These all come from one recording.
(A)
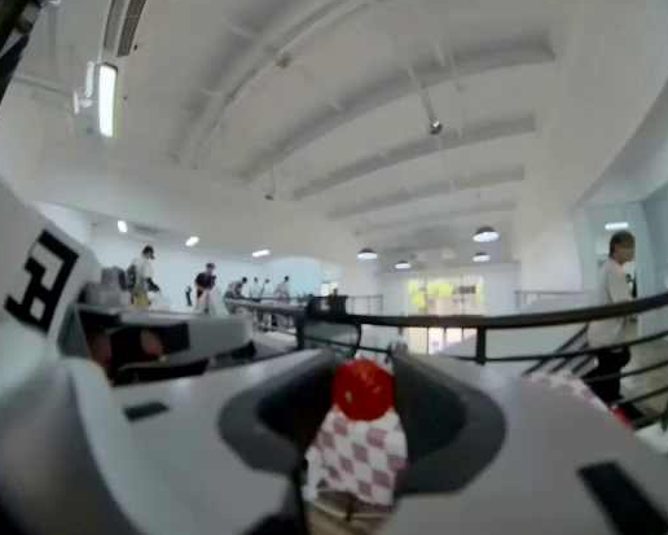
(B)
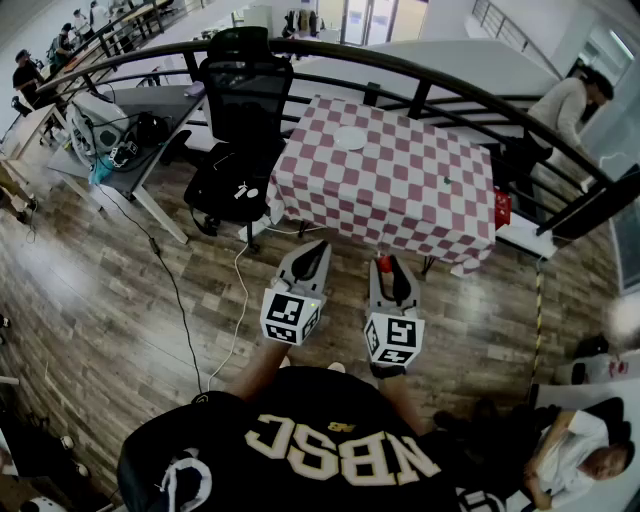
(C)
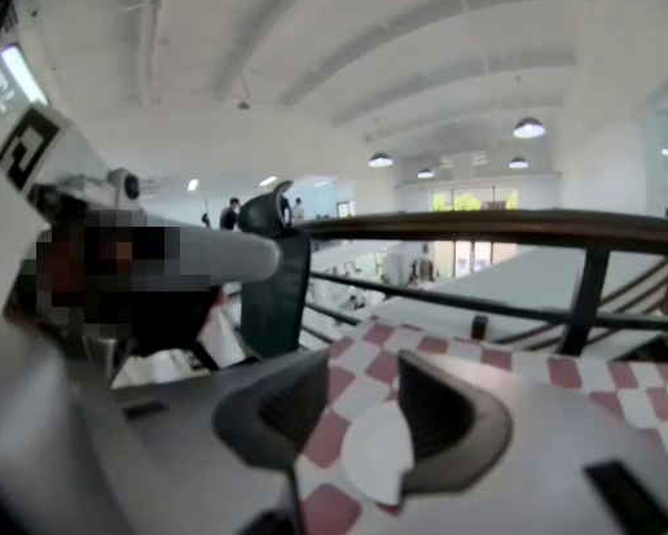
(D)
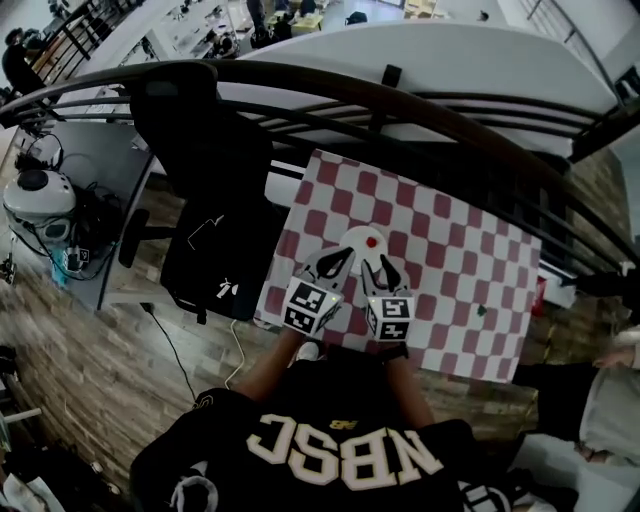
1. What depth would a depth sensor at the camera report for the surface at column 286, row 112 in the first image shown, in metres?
2.43 m.
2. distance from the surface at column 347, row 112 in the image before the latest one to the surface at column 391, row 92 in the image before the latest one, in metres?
1.29 m.
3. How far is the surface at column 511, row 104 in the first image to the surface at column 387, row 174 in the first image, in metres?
2.78 m.
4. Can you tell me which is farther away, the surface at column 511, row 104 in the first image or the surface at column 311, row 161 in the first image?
The surface at column 311, row 161 in the first image.
